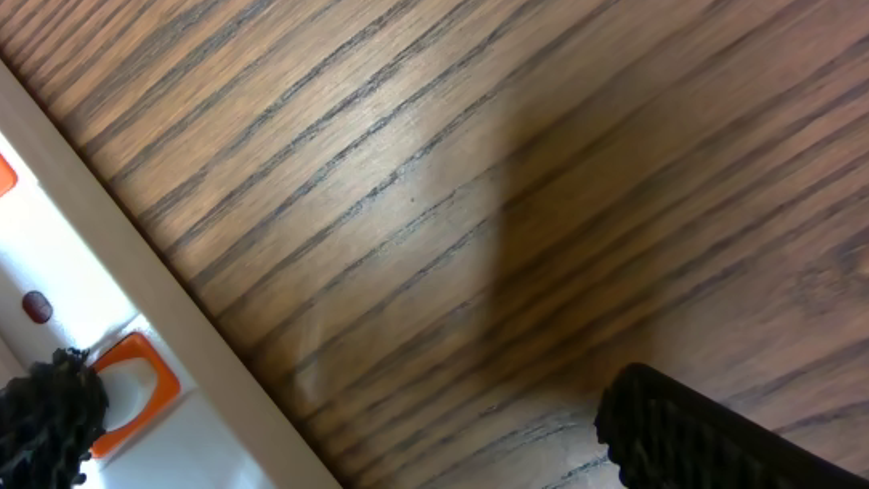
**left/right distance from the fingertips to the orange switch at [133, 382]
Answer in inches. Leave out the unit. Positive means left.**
+2

